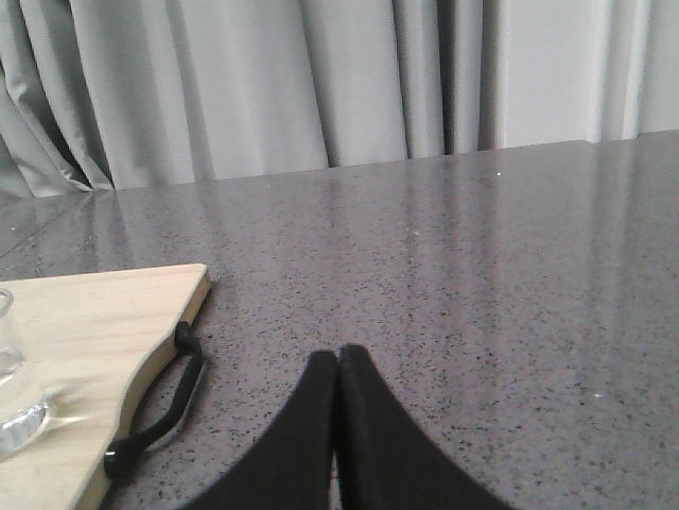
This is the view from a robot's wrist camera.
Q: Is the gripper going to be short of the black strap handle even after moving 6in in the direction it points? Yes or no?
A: no
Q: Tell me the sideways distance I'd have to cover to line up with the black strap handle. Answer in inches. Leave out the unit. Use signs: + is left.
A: 3.6
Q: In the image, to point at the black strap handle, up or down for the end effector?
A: down
